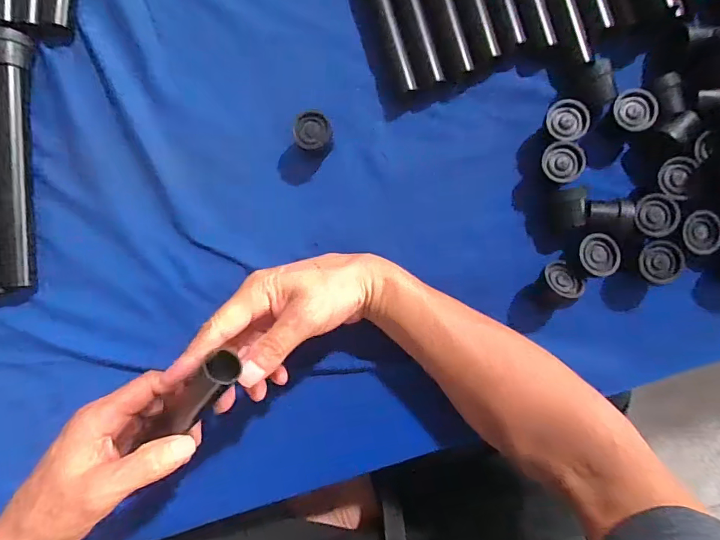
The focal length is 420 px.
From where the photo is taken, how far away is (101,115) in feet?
1.400

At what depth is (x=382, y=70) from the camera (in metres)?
0.393

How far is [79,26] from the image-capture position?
0.430m

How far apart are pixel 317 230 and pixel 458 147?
152mm

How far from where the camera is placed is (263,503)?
0.403m

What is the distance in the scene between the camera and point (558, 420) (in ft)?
0.972

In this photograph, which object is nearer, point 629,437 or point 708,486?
point 629,437

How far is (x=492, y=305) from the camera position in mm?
377

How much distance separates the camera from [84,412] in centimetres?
29.9

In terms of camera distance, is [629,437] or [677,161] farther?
[677,161]

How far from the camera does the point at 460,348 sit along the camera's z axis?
32.1 cm

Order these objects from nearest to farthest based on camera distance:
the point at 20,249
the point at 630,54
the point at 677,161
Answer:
the point at 677,161, the point at 630,54, the point at 20,249

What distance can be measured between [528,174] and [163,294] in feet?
1.155

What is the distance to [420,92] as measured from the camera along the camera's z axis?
0.383m

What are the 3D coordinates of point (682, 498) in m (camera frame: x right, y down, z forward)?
(0.205, 0.145, 0.259)

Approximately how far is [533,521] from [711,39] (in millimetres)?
459

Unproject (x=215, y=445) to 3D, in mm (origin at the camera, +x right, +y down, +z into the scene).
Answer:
(-130, 159, 391)

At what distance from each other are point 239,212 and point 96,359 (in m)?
0.187

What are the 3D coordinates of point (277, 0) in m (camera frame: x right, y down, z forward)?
(-0.081, -0.267, 0.425)

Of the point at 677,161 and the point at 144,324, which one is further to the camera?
the point at 144,324

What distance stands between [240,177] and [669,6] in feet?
1.296

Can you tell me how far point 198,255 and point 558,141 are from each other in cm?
33.8

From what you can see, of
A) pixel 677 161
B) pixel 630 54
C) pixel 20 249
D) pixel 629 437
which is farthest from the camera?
pixel 20 249
